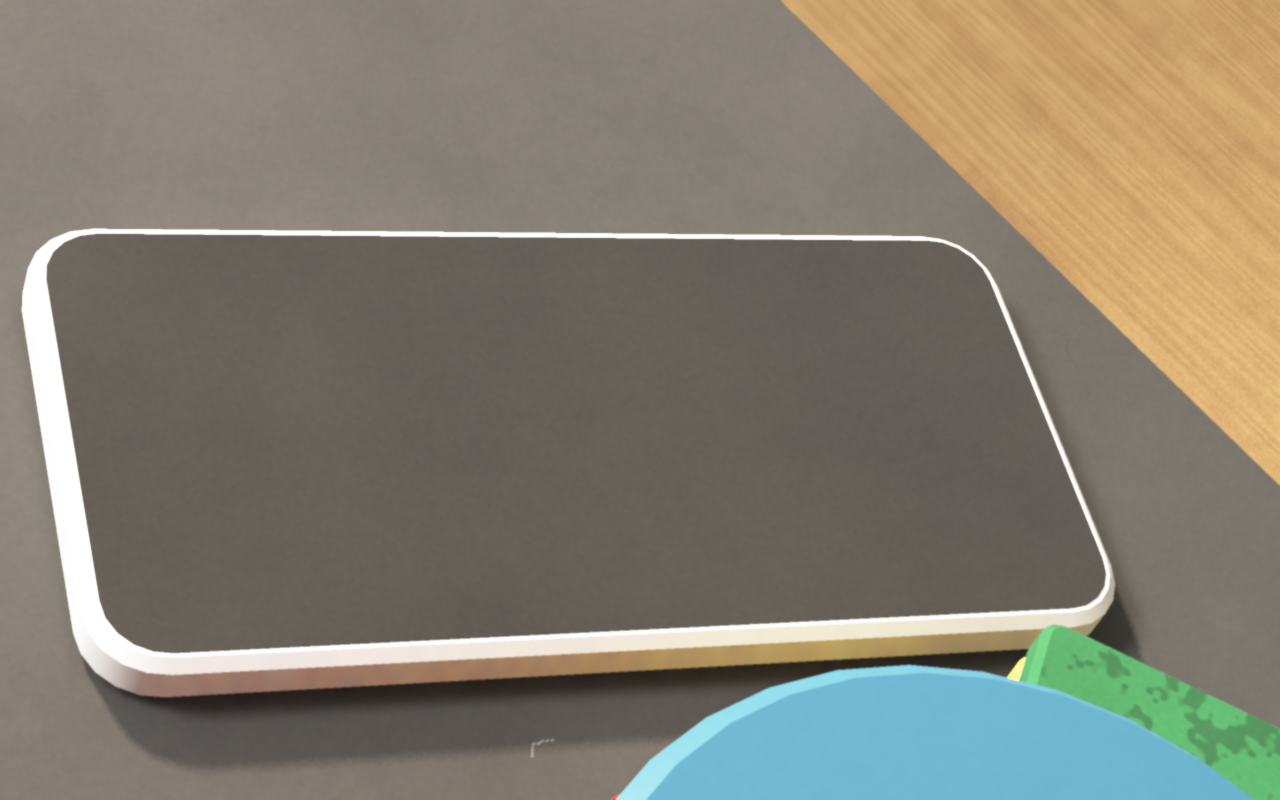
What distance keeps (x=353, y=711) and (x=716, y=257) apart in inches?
3.64

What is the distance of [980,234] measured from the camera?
0.432 metres

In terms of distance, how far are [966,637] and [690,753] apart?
0.156 meters

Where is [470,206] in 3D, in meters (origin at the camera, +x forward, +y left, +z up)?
(0.403, 0.024, 0.028)

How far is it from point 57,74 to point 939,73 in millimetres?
1297

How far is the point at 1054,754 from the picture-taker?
0.772 feet

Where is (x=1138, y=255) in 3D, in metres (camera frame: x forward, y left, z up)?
(1.612, -0.285, 0.083)

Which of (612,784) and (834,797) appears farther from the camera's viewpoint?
(612,784)

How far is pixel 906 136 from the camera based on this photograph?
44.1cm

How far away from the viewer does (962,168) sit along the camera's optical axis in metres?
1.612

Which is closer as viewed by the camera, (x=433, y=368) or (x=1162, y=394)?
(x=433, y=368)

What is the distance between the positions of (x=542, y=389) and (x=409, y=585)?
0.039m

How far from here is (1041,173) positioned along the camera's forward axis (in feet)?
5.348

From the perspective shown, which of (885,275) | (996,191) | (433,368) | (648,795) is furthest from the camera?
(996,191)

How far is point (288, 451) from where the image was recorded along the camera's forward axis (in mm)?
356

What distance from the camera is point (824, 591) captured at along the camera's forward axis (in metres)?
0.368

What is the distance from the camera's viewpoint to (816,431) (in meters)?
0.385

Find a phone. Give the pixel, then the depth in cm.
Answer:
[541, 456], 36.8 cm
